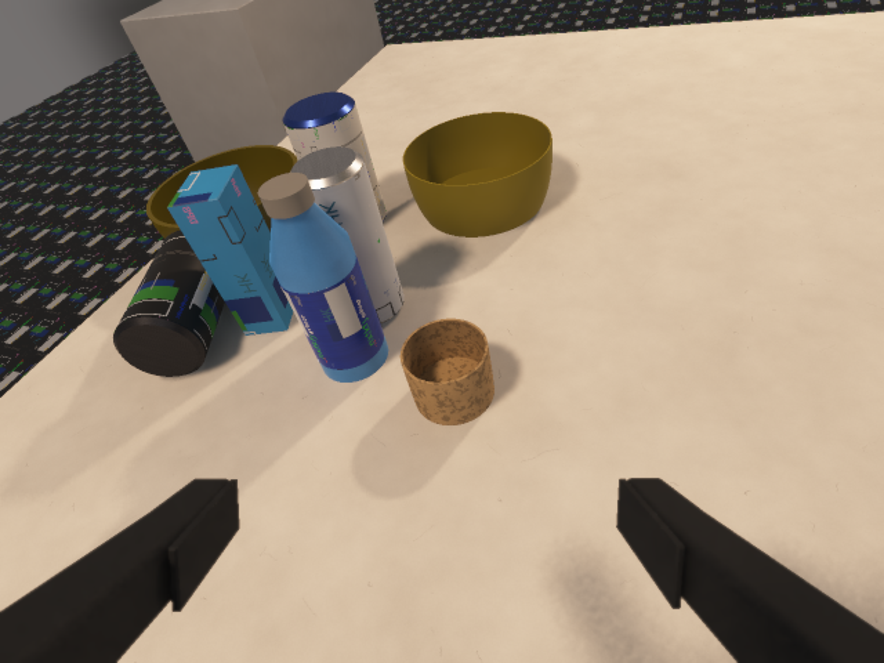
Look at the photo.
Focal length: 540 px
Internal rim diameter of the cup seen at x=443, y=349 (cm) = 5.4 cm
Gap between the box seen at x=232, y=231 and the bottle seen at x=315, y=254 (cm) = 4.7 cm
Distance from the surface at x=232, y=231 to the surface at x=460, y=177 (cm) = 27.5 cm
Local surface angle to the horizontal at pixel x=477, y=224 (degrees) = 76 deg
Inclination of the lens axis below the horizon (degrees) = 44 deg
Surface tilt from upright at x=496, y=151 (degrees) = 12 deg
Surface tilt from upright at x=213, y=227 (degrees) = 0 deg
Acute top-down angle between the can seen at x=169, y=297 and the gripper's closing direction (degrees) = 87 deg
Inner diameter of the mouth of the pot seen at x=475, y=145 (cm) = 13.7 cm
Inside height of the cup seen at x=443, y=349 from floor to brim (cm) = 3.7 cm
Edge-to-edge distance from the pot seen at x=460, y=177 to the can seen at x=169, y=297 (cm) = 17.5 cm
